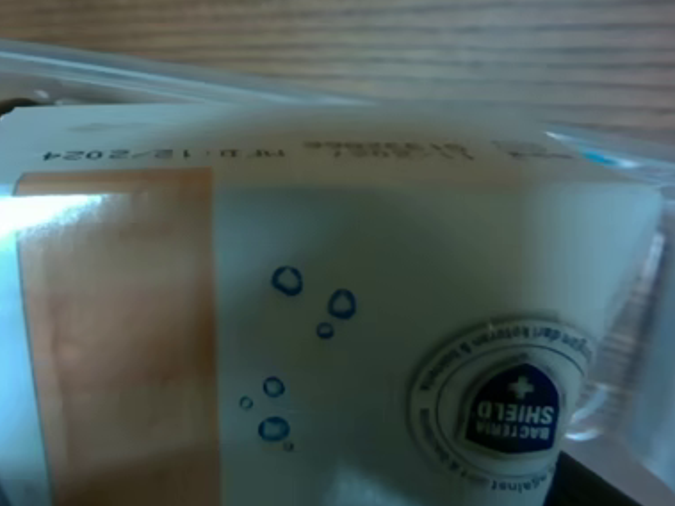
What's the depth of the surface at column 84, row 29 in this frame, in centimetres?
27.8cm

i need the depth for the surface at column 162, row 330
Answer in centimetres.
6.6cm

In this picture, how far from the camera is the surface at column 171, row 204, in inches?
2.4in

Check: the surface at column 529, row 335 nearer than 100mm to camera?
Yes

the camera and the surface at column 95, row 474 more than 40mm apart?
Yes

